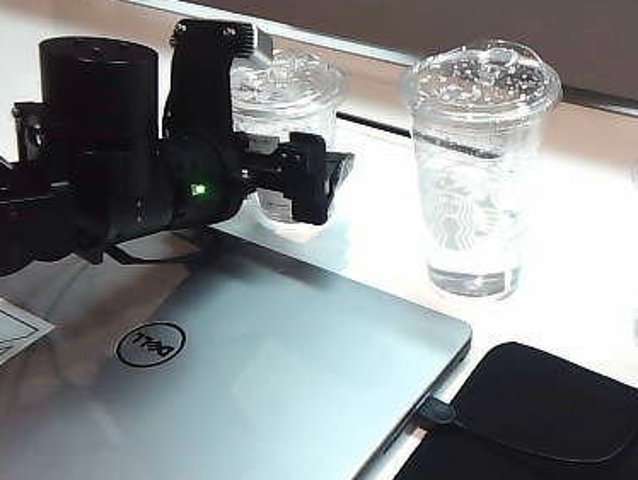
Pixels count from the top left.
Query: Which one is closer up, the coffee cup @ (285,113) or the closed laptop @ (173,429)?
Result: The closed laptop, by the look of it.
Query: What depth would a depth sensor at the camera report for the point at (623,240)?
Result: The depth is 0.558 m.
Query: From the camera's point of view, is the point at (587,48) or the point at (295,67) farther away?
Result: the point at (587,48)
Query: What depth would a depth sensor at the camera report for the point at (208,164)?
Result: I'd estimate 0.503 m.
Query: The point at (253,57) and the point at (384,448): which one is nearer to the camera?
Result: Going with the point at (384,448).
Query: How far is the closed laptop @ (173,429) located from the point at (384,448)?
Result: Approximately 0.113 m.
